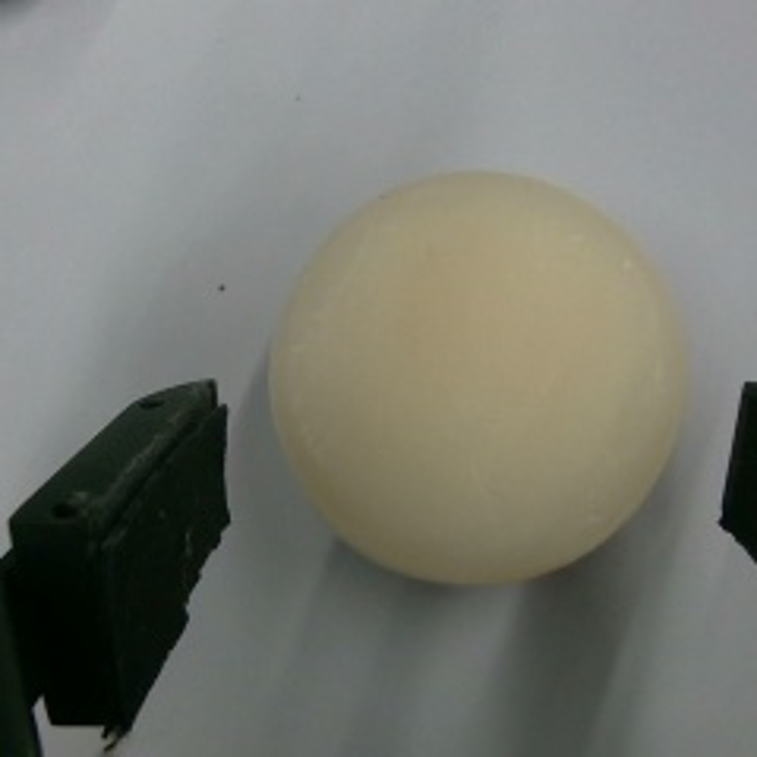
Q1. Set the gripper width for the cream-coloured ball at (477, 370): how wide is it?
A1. roughly 63 mm

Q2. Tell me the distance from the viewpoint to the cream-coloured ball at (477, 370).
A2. roughly 100 mm

